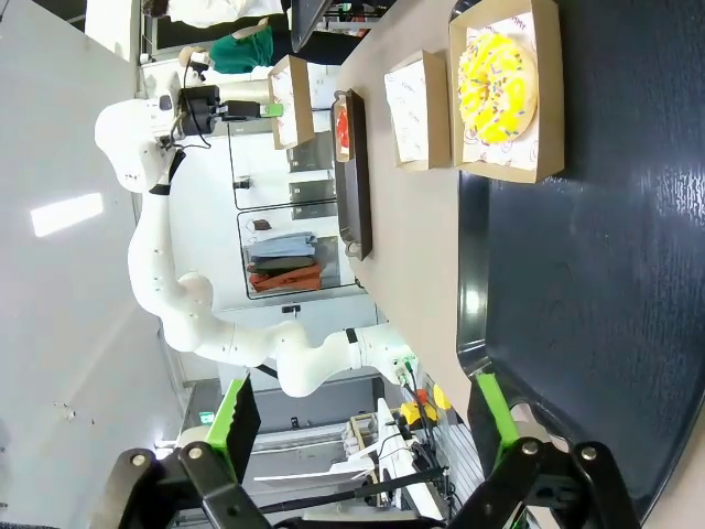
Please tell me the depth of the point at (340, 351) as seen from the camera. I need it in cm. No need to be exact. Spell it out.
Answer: one hundred seven centimetres
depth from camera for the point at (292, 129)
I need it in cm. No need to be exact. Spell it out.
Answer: fifty-nine centimetres
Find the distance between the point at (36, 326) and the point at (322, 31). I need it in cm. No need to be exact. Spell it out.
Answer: two hundred sixty-seven centimetres
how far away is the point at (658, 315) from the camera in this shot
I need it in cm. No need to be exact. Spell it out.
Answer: nineteen centimetres
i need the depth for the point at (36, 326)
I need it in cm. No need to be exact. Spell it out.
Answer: one hundred seventy-five centimetres
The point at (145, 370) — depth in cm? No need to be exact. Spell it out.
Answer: three hundred thirty-seven centimetres
